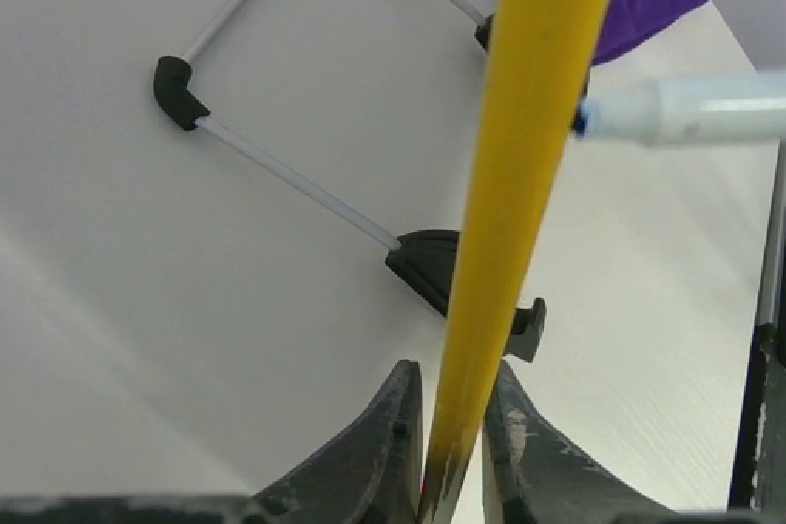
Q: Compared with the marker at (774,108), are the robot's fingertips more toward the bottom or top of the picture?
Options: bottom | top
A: bottom
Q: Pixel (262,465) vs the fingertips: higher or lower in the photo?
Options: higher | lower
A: lower
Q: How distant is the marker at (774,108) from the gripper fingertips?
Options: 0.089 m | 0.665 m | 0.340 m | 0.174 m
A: 0.089 m
